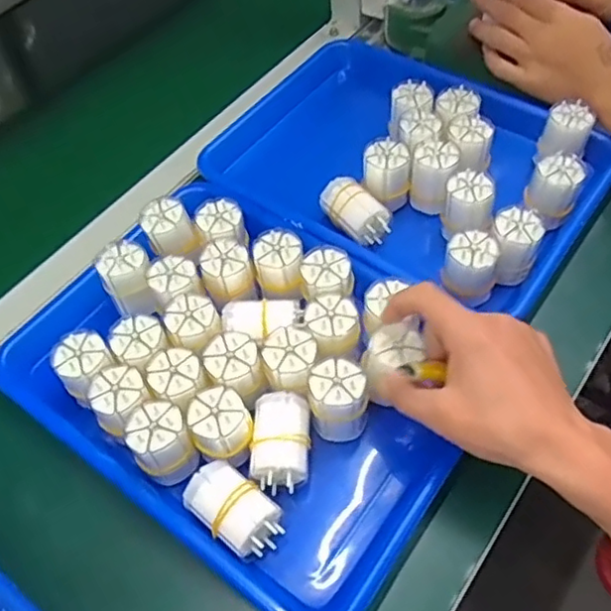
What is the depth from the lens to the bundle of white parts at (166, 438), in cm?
43.0
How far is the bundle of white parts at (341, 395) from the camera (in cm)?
43.6
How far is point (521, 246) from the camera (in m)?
0.479
